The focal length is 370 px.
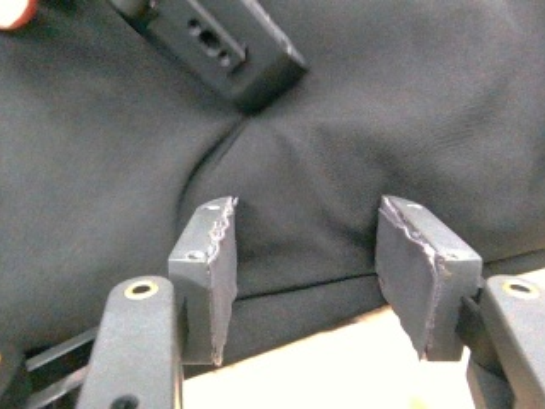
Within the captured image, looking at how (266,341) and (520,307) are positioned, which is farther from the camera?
(266,341)

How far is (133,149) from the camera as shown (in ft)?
0.442

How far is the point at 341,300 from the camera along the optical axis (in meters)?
0.102

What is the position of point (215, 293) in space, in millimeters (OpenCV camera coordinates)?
(-11, 17, 72)

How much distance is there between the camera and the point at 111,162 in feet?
0.419

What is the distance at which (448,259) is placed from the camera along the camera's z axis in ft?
0.221

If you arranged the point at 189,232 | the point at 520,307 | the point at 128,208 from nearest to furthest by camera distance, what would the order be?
the point at 520,307 → the point at 189,232 → the point at 128,208

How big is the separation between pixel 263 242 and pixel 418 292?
0.142 feet

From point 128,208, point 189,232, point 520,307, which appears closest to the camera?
point 520,307

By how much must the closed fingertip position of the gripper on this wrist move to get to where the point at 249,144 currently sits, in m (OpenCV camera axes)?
(-0.018, -0.027, 0.013)

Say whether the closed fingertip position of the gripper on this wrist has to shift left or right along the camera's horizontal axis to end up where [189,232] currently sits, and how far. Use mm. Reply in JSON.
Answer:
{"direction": "left", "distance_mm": 29}

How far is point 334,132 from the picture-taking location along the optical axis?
10.0 centimetres

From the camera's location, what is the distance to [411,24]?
0.367 ft

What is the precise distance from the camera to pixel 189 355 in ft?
0.239

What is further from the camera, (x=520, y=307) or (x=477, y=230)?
(x=477, y=230)

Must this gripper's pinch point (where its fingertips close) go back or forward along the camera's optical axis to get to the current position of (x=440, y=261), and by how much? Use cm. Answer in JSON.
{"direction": "back", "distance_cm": 4.4}

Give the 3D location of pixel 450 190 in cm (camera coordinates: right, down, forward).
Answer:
(4.8, -0.4, 9.9)

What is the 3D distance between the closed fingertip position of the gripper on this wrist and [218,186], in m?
0.029

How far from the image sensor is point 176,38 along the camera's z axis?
9.7 centimetres

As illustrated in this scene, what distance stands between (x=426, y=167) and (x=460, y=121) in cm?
1.7

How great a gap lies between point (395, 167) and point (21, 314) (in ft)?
0.361

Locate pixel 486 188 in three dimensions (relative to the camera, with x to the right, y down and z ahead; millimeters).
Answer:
(58, -4, 99)

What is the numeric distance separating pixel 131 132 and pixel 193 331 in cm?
9.1

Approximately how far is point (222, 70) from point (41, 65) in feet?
0.285

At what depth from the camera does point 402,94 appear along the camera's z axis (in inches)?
4.11

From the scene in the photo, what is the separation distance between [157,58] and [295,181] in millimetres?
77
